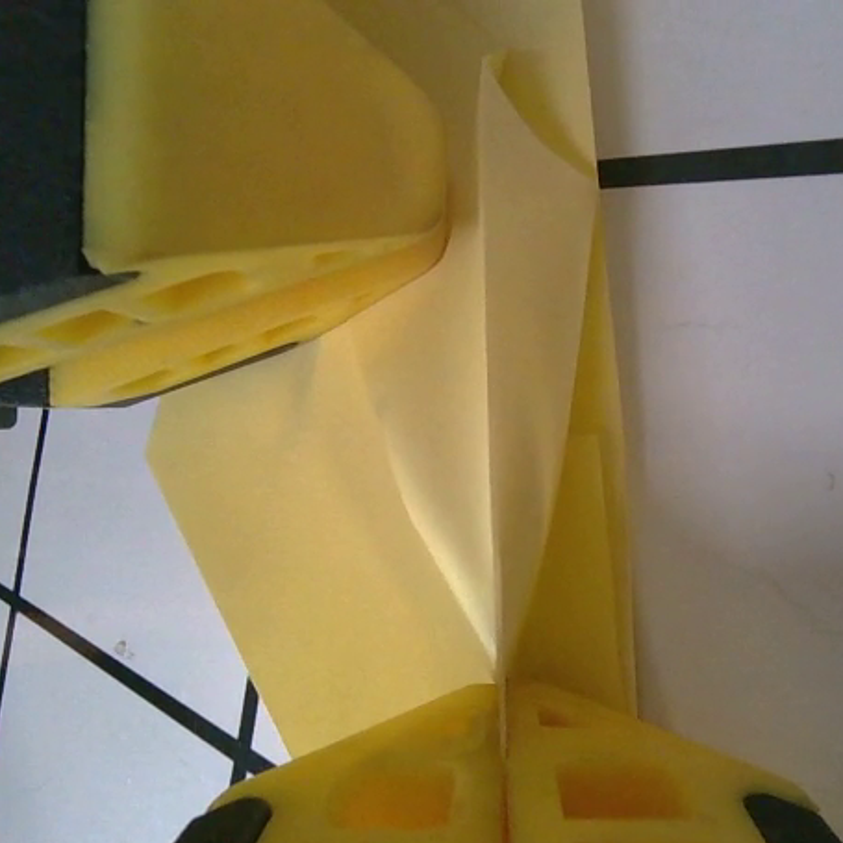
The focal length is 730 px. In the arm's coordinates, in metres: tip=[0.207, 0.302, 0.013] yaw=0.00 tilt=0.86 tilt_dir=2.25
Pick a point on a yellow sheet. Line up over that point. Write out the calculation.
Yellow sheet: pixel (362, 482)
Where the gripper would land: (522, 717)
Offset right in the picture ≈ -0.026 m
Offset up in the picture ≈ 0.033 m
Picture right, in the arm's axes = (cos(yaw), sin(yaw)) = (cos(0.00), sin(0.00)) = (1.000, 0.000)
Picture up, in the arm's axes = (-sin(yaw), cos(yaw)) = (0.000, 1.000)
Move = offset right · picture right + offset up · picture up = -0.026 · (1.000, 0.000) + 0.033 · (0.000, 1.000) = (-0.026, 0.033) m
Goal = tip + move = (0.207, 0.302) + (-0.026, 0.033) = (0.181, 0.335) m
Distance to move = √((-0.026)² + 0.033²) = 0.042 m
Already lined up (within 0.02 m)? 0.042 ≥ 0.02, so no
